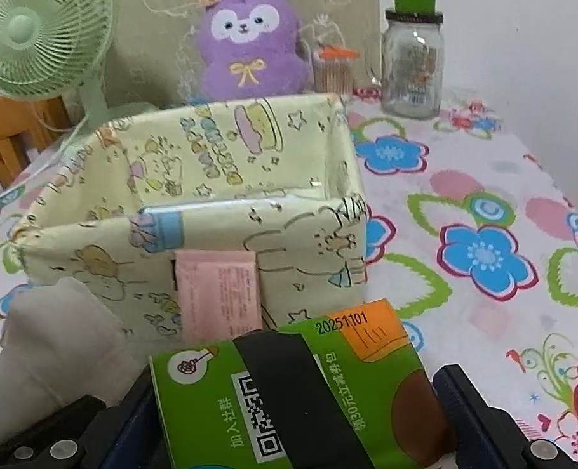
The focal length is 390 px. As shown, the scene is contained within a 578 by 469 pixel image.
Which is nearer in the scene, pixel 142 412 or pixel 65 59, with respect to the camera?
pixel 142 412

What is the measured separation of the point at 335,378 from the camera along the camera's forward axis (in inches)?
3.70

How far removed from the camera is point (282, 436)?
0.082 meters

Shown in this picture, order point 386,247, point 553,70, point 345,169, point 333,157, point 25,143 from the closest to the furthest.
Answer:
point 345,169, point 333,157, point 386,247, point 553,70, point 25,143

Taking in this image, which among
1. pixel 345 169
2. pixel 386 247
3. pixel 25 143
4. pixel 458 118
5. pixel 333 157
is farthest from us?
pixel 25 143

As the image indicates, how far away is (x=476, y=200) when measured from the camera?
32.5cm

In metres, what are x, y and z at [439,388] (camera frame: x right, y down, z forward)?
(0.041, 0.042, 0.095)

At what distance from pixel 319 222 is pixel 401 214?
0.550 feet

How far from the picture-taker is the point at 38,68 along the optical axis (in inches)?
14.27

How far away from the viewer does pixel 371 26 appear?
1.721 feet

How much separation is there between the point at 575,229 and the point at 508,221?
0.232 feet

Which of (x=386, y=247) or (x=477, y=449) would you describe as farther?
(x=386, y=247)

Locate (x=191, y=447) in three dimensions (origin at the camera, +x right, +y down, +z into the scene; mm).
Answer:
(-23, 48, 78)

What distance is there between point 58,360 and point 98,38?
1.359 feet

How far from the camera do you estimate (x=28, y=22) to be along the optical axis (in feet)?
1.041

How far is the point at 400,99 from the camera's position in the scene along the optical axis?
45.9 centimetres

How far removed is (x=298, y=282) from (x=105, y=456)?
0.138 m

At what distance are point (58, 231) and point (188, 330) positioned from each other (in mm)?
85

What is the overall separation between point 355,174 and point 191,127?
0.542ft

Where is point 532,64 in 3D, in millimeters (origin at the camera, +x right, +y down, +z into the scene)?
(402, -296, 519)

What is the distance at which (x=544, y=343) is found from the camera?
7.98 inches

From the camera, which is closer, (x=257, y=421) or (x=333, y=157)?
(x=257, y=421)

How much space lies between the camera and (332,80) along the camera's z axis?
0.510 metres
